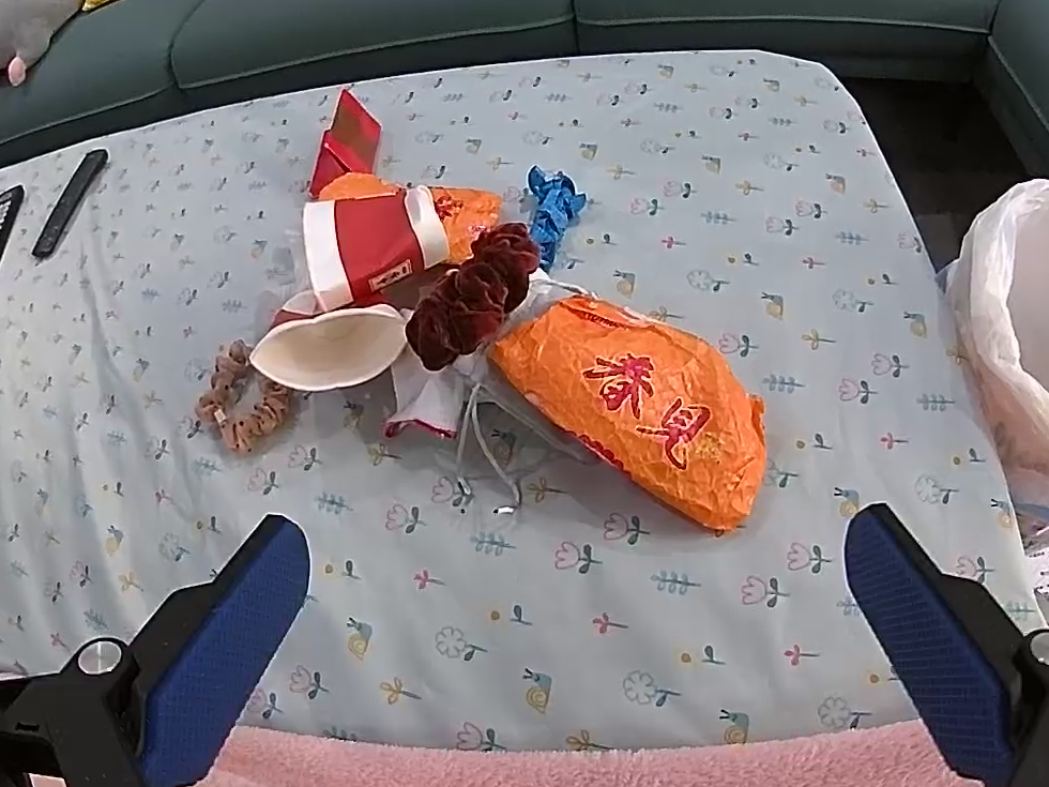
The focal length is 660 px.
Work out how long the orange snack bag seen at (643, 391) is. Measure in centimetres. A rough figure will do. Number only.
14
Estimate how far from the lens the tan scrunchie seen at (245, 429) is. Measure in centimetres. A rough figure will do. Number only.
37
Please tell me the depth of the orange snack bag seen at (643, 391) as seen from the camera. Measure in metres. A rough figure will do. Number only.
0.33
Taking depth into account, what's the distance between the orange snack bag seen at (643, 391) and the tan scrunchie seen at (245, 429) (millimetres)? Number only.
246
